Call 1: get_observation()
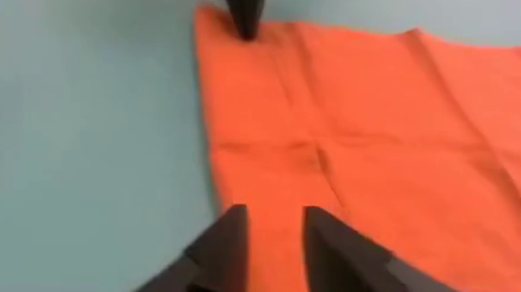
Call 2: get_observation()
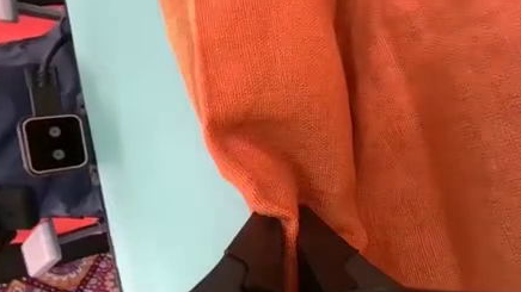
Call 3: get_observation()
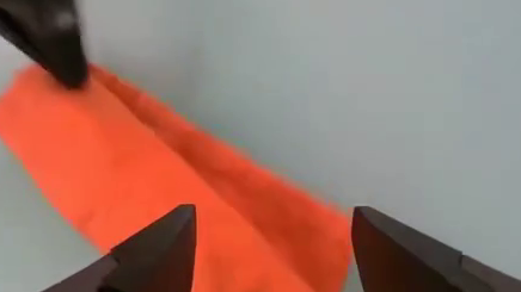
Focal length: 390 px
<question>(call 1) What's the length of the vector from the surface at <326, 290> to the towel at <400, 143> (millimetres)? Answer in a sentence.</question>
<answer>The estimated distance from the towel at <400, 143> to the surface at <326, 290> is 160 millimeters.</answer>
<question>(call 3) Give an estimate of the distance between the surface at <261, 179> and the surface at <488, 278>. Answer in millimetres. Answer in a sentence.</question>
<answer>The 3D distance between the surface at <261, 179> and the surface at <488, 278> comes to 152 millimeters.</answer>
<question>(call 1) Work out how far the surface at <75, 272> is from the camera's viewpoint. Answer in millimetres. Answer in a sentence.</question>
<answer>The photo places the surface at <75, 272> at a depth of 148 millimeters.</answer>
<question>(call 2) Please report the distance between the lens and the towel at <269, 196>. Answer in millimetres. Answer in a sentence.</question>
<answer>The camera sees the towel at <269, 196> at a depth of 96 millimeters.</answer>
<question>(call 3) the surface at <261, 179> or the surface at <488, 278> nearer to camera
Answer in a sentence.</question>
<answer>Checking the surface at <261, 179> against the surface at <488, 278>, the one with less depth is the surface at <488, 278>.</answer>
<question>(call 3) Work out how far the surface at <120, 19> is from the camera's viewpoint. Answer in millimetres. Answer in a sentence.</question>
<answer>From where the picture was taken, the surface at <120, 19> is about 303 millimeters away.</answer>
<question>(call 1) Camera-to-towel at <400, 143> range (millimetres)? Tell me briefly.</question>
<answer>The scene depth at the towel at <400, 143> is 227 millimeters.</answer>
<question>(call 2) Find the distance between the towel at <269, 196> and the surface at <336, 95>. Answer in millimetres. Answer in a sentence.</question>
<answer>The estimated distance from the surface at <336, 95> to the towel at <269, 196> is 37 millimeters.</answer>
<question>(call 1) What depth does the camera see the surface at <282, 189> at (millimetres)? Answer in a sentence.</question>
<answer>The distance from the camera to the surface at <282, 189> is 190 millimeters.</answer>
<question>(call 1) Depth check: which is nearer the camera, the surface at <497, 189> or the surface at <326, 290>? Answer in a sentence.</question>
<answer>From the camera's viewpoint, the closer of the surface at <497, 189> and the surface at <326, 290> is the surface at <326, 290>.</answer>
